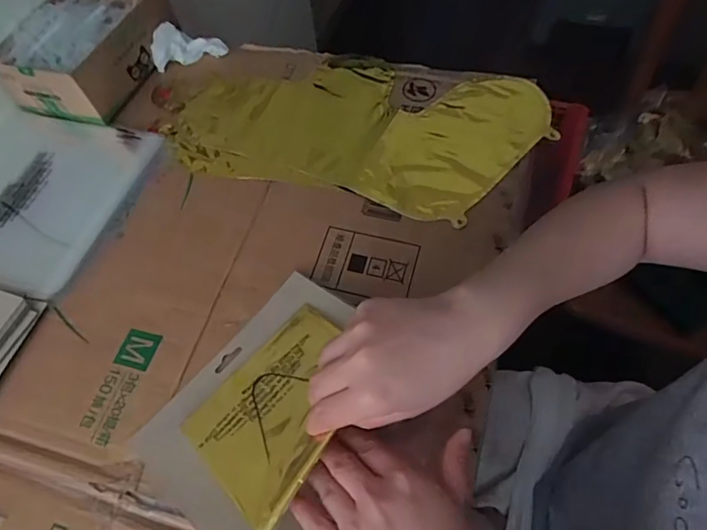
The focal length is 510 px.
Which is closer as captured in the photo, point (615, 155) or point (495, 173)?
point (495, 173)

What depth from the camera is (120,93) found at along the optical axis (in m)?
0.601

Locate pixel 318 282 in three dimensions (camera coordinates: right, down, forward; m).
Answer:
(-0.032, 0.016, 0.470)

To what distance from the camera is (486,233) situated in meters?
0.495

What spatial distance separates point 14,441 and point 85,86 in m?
0.369

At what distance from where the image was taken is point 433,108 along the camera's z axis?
572mm

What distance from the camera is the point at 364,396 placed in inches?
11.47

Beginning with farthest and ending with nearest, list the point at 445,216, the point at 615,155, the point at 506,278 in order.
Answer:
the point at 615,155 > the point at 445,216 > the point at 506,278

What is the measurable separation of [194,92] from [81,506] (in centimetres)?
45.2

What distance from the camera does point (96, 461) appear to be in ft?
1.316

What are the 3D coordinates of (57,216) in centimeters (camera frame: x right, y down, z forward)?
(-36.1, -5.9, 62.2)

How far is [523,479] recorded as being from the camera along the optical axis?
524 mm

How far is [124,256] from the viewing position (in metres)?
0.498

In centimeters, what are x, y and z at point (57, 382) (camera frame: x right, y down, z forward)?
(-25.4, 10.1, 43.9)

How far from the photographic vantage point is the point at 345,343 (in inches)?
12.30

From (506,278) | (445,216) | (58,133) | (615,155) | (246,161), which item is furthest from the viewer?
(615,155)

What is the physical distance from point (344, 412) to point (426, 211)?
10.16 inches

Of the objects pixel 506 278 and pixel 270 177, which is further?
pixel 270 177

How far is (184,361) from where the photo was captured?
436mm

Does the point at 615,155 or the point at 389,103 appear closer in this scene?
the point at 389,103

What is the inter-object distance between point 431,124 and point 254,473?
0.398 m

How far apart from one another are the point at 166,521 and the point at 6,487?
0.136 metres

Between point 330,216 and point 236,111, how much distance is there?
19.4 cm
